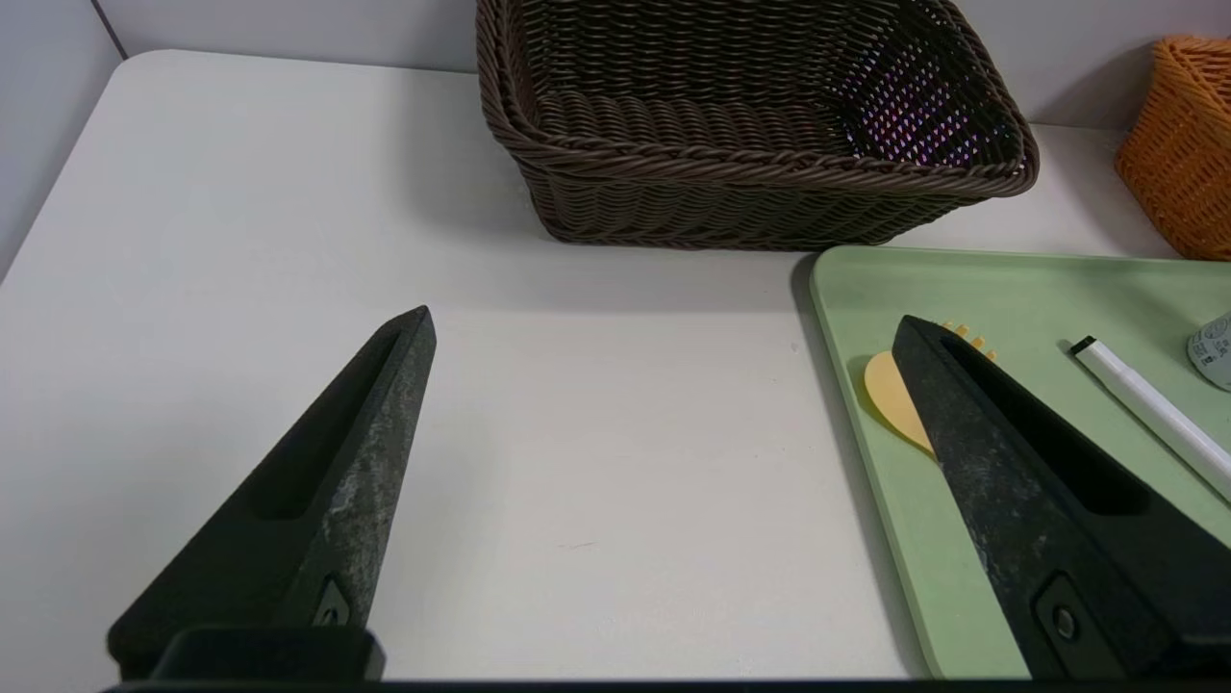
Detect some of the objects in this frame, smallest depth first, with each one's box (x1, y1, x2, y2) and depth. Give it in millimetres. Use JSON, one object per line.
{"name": "yellow plastic fork", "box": [864, 322, 997, 457], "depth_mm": 337}
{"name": "white marker", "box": [1070, 337, 1231, 502], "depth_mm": 347}
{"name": "green tray", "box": [812, 246, 1231, 678], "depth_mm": 404}
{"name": "dark brown wicker basket", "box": [477, 0, 1038, 250], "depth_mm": 446}
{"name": "orange wicker basket", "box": [1116, 37, 1231, 261], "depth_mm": 456}

